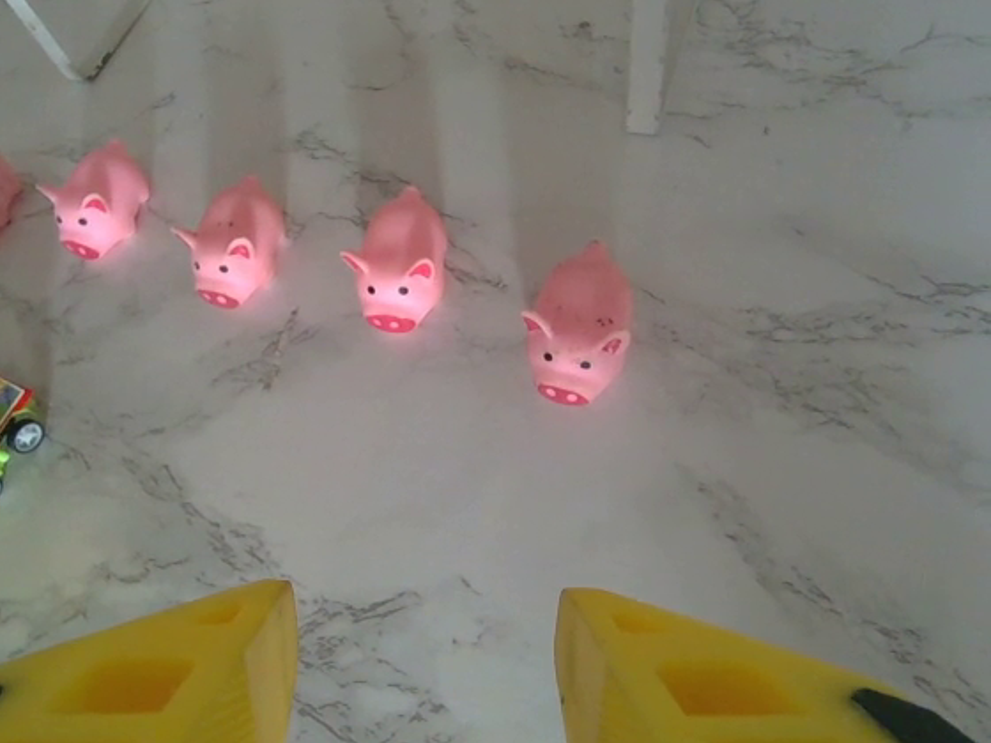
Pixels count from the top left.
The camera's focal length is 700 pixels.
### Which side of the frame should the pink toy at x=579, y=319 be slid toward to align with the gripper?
Left.

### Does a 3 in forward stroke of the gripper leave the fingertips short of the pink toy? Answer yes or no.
Yes.

